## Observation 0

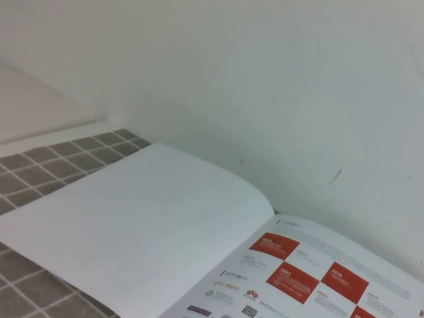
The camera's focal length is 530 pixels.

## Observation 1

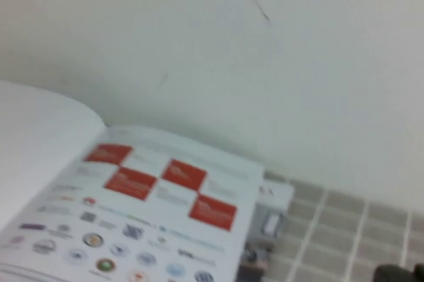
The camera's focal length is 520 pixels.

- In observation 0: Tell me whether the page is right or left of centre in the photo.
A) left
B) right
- B
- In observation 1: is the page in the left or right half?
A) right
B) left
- B
